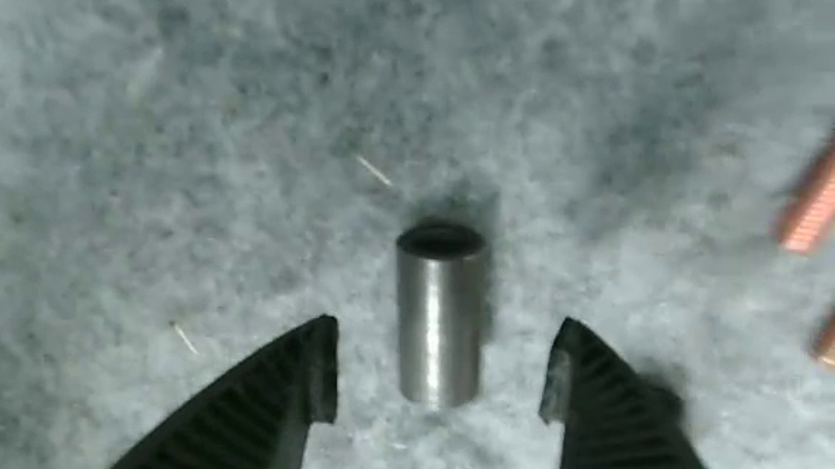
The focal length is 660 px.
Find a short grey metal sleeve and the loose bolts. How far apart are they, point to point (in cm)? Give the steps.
Short grey metal sleeve: pixel (441, 312), depth: about 12.9 cm
Loose bolts: pixel (809, 205), depth: about 13.8 cm
Difference across the image: about 8.0 cm
Depth difference = 13.8 - 12.9 = 0.9 cm
Straight-line distance = sqrt(difference across the image^2 + depth difference^2) = sqrt(8.0^2 + 0.9^2) = 8.1 cm
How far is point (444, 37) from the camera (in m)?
0.126
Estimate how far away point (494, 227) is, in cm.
13.9
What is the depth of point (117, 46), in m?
0.120
